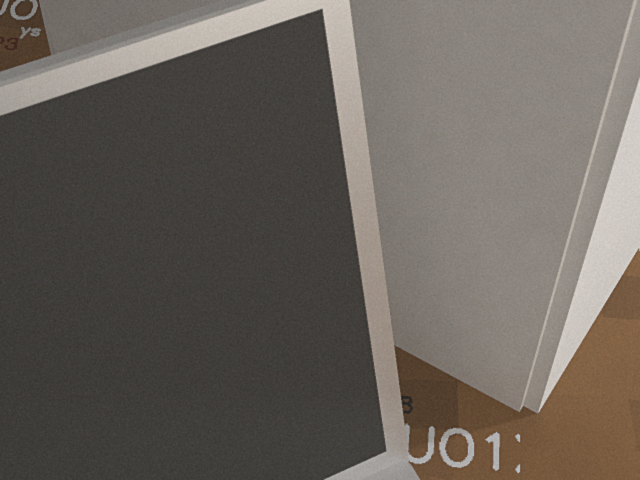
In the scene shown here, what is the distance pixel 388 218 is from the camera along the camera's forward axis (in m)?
0.46

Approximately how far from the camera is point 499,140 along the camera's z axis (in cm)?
39.8

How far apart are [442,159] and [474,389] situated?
13.0cm

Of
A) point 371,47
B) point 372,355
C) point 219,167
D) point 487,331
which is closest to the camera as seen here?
point 219,167

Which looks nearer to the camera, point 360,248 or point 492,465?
point 360,248

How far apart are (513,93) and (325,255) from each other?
83mm

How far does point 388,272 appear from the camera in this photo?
489 millimetres

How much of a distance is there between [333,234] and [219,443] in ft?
0.28

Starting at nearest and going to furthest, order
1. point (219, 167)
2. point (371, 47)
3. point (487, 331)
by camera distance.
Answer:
point (219, 167), point (371, 47), point (487, 331)

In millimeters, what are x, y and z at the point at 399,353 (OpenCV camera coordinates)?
(34, 48, 522)

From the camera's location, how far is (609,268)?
0.50m

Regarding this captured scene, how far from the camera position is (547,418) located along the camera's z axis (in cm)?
50.4

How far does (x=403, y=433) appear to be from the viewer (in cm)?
47.1

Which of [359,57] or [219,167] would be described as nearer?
[219,167]

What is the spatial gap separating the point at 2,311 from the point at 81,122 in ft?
0.21

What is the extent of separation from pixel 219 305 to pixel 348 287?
0.05 meters

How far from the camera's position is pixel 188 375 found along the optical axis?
410mm

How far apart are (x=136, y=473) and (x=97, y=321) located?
0.07 m

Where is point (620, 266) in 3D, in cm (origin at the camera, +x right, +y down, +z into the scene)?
(12.9, 1.1, 52.7)

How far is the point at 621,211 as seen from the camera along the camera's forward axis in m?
0.45

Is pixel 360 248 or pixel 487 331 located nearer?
pixel 360 248

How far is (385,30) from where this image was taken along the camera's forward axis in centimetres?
39.2

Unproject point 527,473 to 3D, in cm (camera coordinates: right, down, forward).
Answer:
(8.2, 9.3, 48.9)
